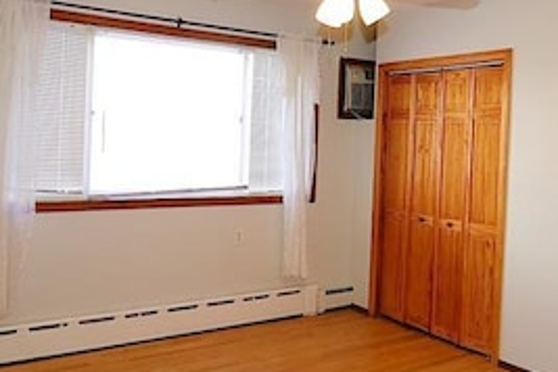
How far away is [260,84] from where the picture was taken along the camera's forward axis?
4.82 metres

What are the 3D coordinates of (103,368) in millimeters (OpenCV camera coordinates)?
(-1038, 1081, 4060)

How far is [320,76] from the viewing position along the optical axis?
5097 mm

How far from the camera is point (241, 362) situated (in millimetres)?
4191

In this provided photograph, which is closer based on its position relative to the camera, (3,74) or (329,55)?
(3,74)

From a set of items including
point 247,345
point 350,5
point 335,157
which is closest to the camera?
point 350,5

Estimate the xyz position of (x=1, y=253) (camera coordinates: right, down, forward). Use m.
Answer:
(-1.60, 0.38, 3.91)

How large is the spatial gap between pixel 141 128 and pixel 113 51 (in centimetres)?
54

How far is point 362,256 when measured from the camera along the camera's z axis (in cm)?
542

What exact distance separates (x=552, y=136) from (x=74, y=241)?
10.0 feet

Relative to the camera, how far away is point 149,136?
446 centimetres

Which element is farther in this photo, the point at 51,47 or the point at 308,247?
the point at 308,247

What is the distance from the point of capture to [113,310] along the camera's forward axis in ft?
14.5

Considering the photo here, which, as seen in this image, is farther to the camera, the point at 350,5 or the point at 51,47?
the point at 51,47

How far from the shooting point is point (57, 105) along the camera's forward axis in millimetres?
4072

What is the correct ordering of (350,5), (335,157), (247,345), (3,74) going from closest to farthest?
(350,5) → (3,74) → (247,345) → (335,157)

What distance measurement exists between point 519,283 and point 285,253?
1.73 metres

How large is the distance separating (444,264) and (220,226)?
164 centimetres

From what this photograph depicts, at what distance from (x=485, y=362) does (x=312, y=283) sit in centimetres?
152

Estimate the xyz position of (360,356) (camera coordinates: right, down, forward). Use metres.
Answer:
(0.55, 1.11, 4.36)

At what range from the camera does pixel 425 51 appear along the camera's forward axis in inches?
185

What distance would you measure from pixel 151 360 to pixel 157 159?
1304 mm

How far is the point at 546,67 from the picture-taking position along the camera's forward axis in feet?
12.6
